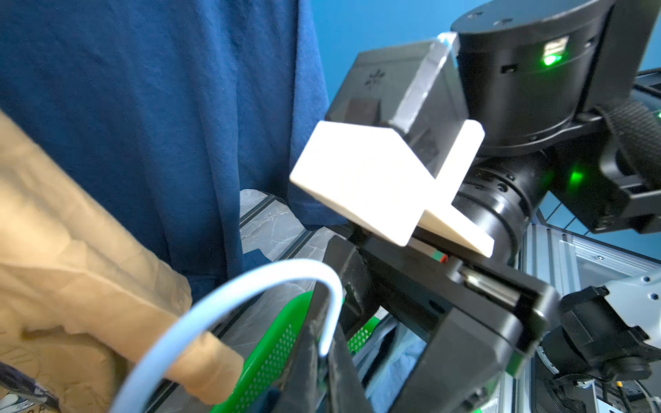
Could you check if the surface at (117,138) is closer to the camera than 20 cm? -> no
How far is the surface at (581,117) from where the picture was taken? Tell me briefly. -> Around 11.2 cm.
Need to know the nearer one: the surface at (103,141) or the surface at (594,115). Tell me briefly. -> The surface at (594,115).
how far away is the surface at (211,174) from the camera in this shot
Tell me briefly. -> 25.5 cm from the camera.
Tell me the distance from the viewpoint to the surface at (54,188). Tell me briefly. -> The depth is 9.5 cm.
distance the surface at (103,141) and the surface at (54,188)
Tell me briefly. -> It comes to 20.1 cm.
